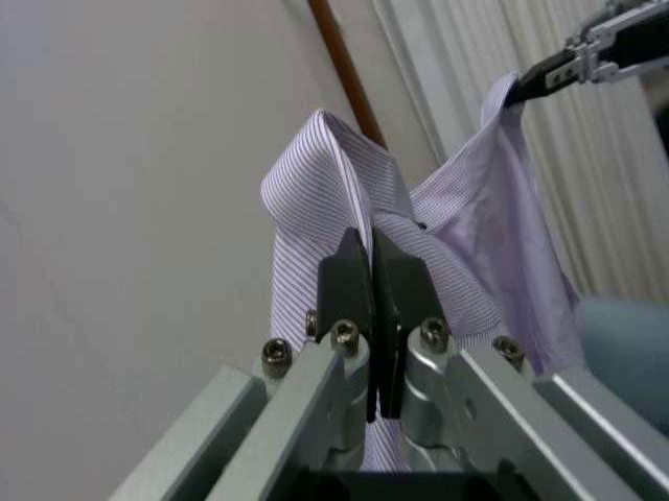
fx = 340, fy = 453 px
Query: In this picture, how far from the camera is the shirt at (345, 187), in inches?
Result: I'd estimate 6.1 in.
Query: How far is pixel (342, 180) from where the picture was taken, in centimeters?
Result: Maybe 15.4 cm.
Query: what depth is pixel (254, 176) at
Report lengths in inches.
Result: 29.2 in, roughly.
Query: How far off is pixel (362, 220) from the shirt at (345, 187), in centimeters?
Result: Just about 1.6 cm.
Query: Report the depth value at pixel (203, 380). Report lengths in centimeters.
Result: Around 60.2 cm.
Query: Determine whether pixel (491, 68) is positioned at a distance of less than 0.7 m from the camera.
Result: No
